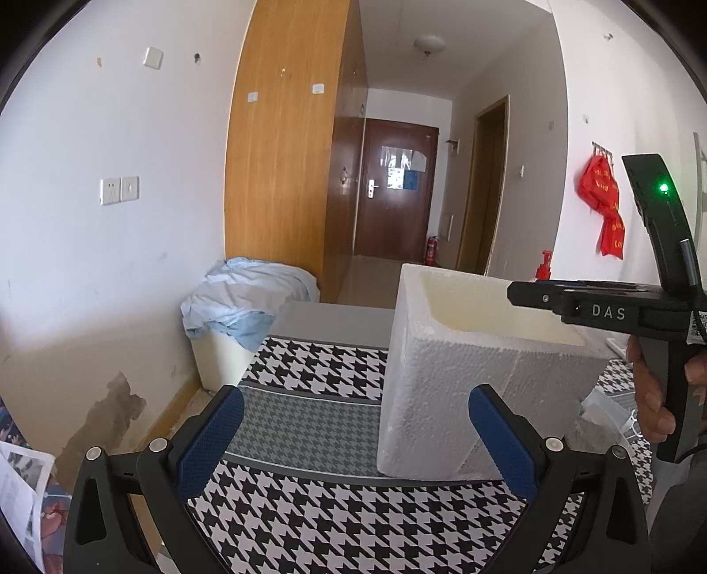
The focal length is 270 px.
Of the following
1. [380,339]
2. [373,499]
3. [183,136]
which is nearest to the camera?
[373,499]

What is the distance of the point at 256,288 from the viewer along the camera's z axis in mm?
1197

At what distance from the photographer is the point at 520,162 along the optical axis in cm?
147.9

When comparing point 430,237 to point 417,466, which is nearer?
point 417,466

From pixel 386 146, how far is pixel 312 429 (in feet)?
12.69

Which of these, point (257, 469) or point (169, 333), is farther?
point (169, 333)

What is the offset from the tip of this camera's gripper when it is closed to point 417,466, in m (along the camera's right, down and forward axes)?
(0.056, 0.108, 0.079)

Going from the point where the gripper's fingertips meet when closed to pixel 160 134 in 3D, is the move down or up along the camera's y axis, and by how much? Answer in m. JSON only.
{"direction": "up", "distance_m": 0.703}

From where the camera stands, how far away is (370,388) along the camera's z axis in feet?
1.15

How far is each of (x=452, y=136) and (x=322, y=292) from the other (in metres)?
3.08

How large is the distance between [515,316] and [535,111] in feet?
6.20

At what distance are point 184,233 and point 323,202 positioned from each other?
706mm

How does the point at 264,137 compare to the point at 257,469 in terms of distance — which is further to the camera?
the point at 264,137

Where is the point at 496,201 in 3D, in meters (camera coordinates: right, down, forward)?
(1.220, -0.921, 2.009)

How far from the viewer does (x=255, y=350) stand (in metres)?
1.08

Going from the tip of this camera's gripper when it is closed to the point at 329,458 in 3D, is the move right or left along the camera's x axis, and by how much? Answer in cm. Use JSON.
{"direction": "left", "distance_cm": 2.6}

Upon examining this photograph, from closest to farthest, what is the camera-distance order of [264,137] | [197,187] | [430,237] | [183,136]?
[183,136], [197,187], [264,137], [430,237]

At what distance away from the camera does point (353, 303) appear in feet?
7.90

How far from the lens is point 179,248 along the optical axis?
1007mm

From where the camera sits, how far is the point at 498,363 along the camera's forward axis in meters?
0.16

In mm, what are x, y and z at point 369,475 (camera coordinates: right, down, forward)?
(13, 164, 229)

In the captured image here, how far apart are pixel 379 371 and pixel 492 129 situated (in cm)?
294.3

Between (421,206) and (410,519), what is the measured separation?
3.90 m

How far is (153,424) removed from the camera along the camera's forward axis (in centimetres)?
85.3

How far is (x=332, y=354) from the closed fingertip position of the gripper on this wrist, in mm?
292

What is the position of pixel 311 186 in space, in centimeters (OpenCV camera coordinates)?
(-22.5, -62.0, 128.0)

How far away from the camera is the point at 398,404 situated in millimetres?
183
